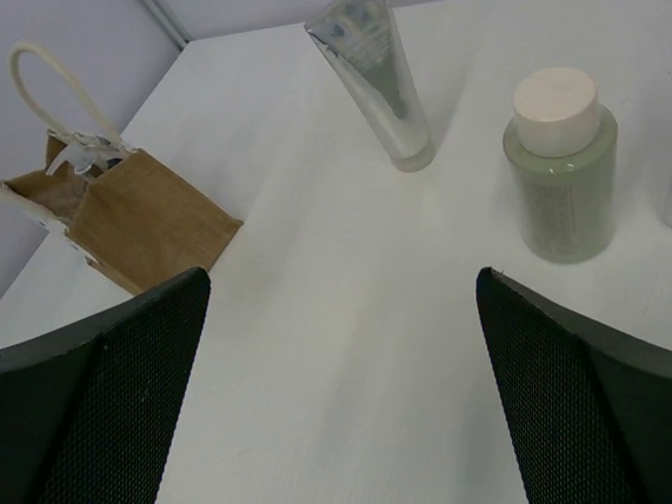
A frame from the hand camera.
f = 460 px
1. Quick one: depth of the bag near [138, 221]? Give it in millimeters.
I'd estimate 472 mm.
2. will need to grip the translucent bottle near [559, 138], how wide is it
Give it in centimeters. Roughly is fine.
The translucent bottle near [559, 138]: about 6 cm.
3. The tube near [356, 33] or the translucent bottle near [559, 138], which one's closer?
The translucent bottle is the nearer one.
